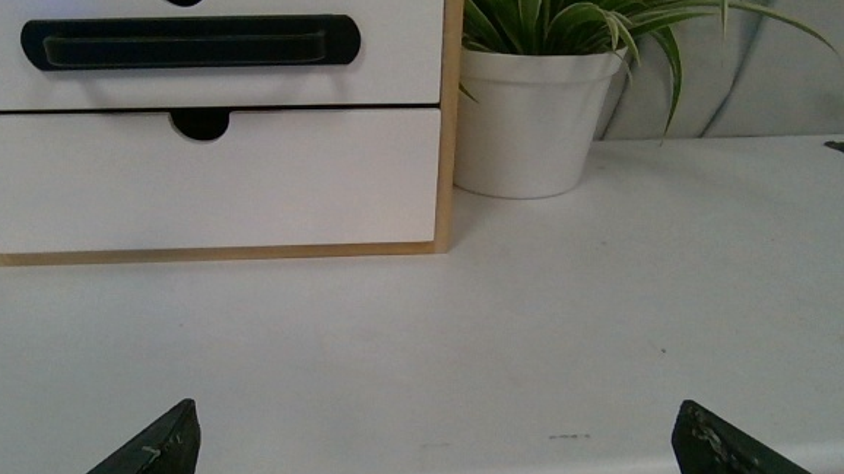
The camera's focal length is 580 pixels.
gripper nearer the light-wood box at pixel (82,166) vs the white pot at pixel (527,124) = light-wood box
